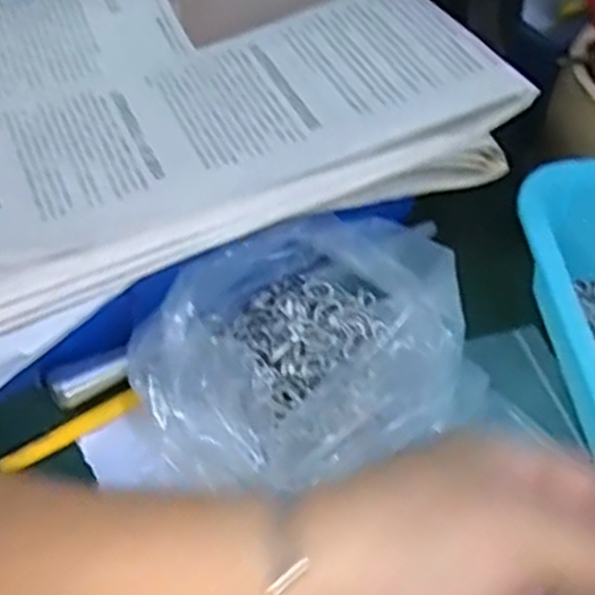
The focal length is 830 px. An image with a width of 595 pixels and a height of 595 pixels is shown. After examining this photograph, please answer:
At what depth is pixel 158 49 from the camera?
0.420 metres

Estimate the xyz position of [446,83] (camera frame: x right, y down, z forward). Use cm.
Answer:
(6.8, -9.8, 39.0)

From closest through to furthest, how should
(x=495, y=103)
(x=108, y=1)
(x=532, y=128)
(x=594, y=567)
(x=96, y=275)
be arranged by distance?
(x=594, y=567) → (x=96, y=275) → (x=495, y=103) → (x=108, y=1) → (x=532, y=128)

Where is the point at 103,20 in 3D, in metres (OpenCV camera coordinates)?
(-0.101, -0.145, 0.428)

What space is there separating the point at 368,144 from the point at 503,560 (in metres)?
0.200

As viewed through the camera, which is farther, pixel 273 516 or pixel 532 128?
pixel 532 128

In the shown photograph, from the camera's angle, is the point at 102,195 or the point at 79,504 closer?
the point at 79,504

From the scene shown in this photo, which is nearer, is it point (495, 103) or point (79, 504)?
point (79, 504)

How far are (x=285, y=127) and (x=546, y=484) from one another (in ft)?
0.652

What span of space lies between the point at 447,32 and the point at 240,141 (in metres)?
0.120

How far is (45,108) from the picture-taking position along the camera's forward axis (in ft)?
1.282

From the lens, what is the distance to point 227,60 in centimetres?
41.5

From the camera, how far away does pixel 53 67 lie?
40.7 centimetres

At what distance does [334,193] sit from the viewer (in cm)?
36.5

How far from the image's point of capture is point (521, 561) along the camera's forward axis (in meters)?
0.228

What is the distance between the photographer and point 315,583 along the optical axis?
22.6cm

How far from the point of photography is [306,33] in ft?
1.385

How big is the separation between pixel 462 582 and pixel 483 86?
9.38 inches

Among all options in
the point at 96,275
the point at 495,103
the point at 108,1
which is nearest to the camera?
the point at 96,275

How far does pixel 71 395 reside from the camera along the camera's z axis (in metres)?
0.402

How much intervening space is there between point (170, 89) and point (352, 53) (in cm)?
9.0

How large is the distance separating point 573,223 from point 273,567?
0.302 metres

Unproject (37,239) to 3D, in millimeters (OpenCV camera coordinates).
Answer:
(-109, -24, 341)
